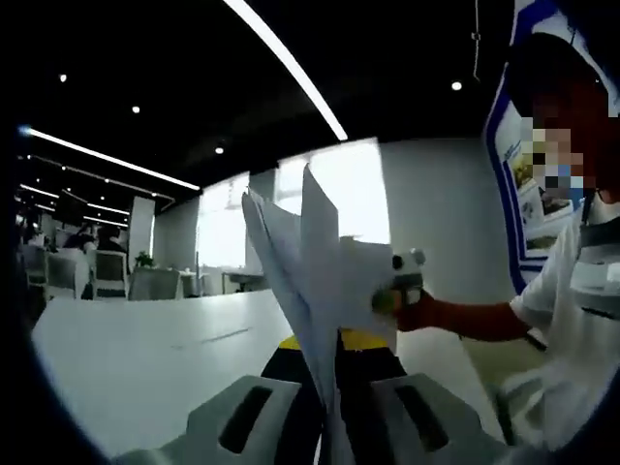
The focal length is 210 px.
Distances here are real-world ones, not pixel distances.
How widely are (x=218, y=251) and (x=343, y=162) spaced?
2.923 m

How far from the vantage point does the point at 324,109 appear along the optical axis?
1.974 meters

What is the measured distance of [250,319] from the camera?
0.650 metres

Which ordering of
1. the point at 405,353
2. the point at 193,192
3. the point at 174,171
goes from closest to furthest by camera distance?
the point at 405,353 < the point at 174,171 < the point at 193,192

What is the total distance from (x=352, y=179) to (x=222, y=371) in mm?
2773

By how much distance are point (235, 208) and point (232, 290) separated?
1.554m

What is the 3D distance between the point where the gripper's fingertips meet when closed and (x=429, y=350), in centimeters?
36.2

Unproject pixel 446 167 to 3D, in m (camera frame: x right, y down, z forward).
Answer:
(1.559, -0.876, 2.279)

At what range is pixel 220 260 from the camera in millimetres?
3617

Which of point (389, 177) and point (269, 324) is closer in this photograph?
point (269, 324)

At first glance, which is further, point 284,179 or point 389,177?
point 284,179

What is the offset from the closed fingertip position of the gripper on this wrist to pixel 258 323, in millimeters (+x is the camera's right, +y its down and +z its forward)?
(-234, 253, 490)

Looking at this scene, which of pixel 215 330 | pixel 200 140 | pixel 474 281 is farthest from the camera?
pixel 200 140

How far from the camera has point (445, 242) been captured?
2186 mm

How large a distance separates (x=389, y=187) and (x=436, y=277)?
1298 mm

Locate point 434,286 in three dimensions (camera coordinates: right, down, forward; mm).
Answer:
(1283, 639, 2173)

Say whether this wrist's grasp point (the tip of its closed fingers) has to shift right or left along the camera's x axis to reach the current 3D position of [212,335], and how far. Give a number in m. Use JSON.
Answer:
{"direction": "left", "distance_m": 0.313}

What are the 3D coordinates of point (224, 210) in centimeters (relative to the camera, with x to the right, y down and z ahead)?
(-213.1, -46.3, 378.6)

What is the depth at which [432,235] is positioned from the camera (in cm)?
226.6

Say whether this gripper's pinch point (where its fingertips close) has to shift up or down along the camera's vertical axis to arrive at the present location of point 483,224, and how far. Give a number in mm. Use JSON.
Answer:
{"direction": "up", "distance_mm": 162}

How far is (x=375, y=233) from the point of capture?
8.413 ft

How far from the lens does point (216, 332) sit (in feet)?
1.525

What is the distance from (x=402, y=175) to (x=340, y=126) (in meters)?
1.031

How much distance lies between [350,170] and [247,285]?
2309 millimetres

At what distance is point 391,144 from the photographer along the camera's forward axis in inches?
103.50

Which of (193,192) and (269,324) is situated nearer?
(269,324)

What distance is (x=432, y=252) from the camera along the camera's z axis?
7.347ft
